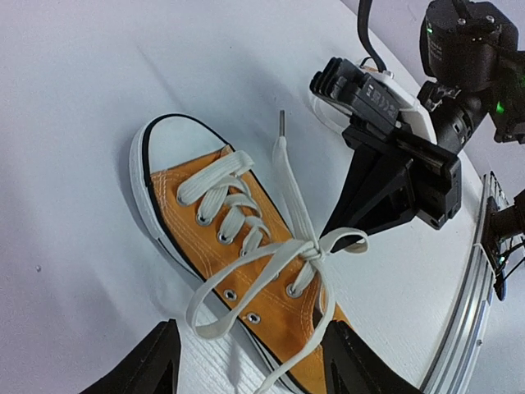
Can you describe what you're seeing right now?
An orange-brown sneaker with white laces lies on a pale surface while a black robot gripper reaches in at its laces from the right.

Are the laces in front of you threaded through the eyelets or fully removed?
Threaded through the eyelets

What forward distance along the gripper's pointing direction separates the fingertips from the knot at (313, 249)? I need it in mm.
66 mm.

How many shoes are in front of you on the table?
One

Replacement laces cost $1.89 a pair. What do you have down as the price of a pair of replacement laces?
$1.89

